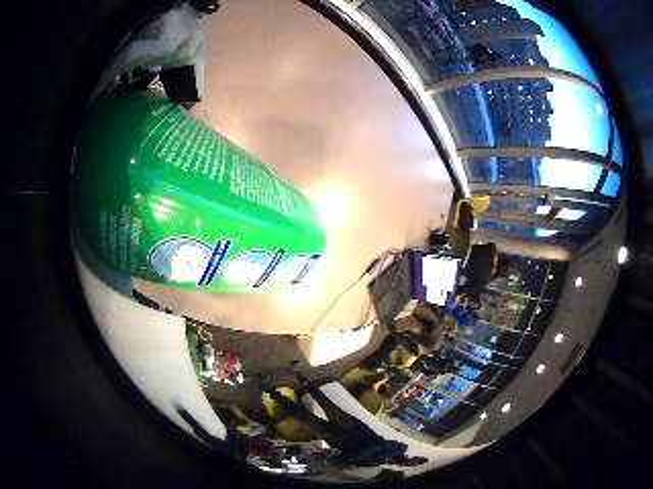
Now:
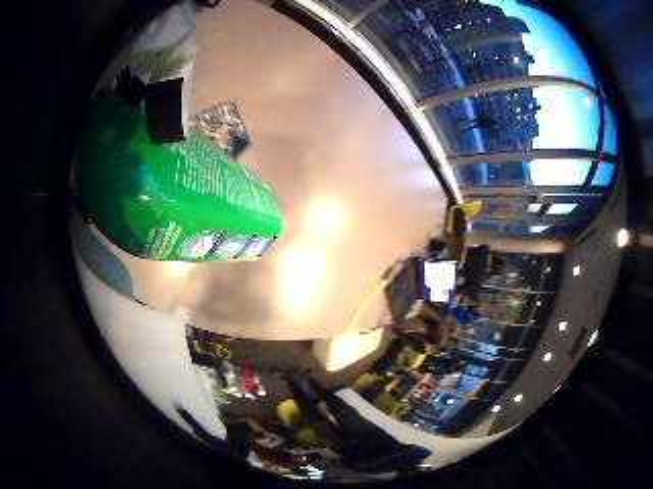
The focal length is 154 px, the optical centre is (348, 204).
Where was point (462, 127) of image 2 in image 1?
[473, 117]
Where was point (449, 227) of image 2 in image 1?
[455, 222]
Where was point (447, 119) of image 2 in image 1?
[458, 107]
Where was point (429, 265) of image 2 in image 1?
[428, 262]
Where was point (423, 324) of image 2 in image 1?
[418, 324]
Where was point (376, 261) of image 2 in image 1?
[358, 250]
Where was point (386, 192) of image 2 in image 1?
[376, 165]
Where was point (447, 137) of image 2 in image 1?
[458, 127]
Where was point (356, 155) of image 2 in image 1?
[335, 115]
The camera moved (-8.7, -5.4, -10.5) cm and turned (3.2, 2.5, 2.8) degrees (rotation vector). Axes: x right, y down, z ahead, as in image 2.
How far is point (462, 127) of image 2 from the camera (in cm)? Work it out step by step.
Same point in image 1: (473, 117)
Lens distortion: too large to triangulate
Depth by eye ≈ 175.1 cm
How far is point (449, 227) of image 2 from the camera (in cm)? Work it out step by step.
Same point in image 1: (455, 222)
Lens distortion: too large to triangulate
Depth by eye ≈ 214.1 cm
